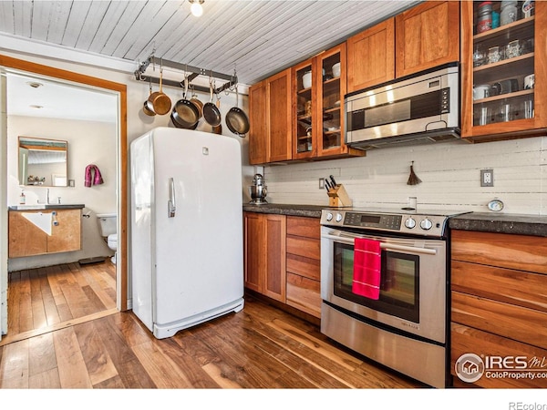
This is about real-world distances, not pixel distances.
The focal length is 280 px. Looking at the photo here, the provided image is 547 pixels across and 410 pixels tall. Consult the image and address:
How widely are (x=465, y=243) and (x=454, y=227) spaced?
0.32ft

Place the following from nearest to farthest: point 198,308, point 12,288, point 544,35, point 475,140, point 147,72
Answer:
point 544,35 < point 475,140 < point 198,308 < point 147,72 < point 12,288

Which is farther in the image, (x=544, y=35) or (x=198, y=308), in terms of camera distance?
(x=198, y=308)

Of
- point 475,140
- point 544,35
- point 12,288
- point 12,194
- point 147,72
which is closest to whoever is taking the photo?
point 544,35

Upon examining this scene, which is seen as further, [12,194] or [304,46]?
[12,194]

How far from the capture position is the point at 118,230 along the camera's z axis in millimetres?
2668

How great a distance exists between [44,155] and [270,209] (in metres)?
3.97

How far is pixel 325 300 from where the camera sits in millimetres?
2074

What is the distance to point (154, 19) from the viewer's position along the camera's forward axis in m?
2.01

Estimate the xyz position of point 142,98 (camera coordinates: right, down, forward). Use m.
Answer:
(-1.28, -1.04, 2.75)

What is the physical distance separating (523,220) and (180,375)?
205 centimetres

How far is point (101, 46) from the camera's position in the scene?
2353 mm

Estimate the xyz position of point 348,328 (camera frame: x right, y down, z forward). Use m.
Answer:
(0.51, 0.84, 1.91)

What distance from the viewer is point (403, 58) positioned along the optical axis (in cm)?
192

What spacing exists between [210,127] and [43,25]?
1.52 meters

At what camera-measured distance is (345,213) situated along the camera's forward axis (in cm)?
195

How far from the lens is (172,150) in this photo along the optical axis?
2.13 metres

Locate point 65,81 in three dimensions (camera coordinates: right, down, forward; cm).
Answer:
(-175, -104, 236)

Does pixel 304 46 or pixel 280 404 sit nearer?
pixel 280 404

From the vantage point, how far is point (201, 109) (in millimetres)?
2891

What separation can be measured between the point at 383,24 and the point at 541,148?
1296mm

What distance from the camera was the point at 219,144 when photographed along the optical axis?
2.41 m

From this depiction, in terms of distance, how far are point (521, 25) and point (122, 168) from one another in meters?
3.04
